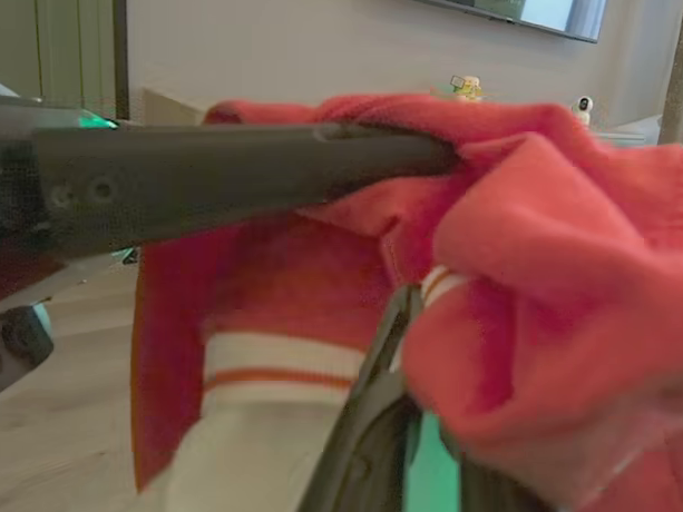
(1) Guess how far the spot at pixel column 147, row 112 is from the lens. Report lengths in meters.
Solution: About 1.642 meters from the camera.
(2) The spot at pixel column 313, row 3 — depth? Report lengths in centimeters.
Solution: The camera is 176.2 centimeters from the spot at pixel column 313, row 3.
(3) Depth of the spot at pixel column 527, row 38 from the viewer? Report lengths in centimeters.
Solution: About 221.9 centimeters.
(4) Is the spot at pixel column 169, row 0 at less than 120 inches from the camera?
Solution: yes
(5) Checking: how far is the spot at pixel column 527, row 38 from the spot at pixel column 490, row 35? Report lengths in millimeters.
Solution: It's about 213 millimeters.
